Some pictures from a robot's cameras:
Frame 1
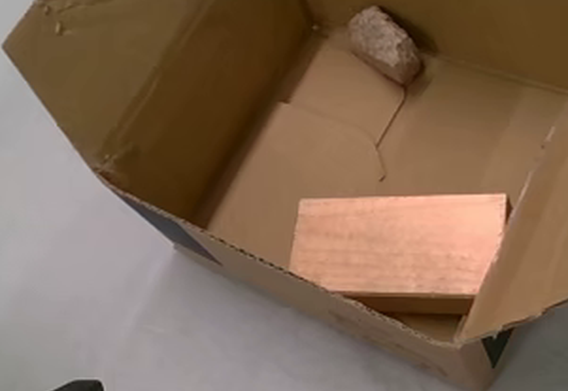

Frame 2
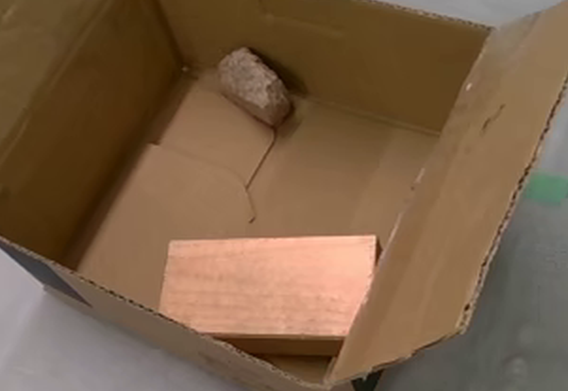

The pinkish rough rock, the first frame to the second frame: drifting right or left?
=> left
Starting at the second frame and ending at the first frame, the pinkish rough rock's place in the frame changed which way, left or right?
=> right
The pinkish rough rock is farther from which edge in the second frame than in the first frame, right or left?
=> right
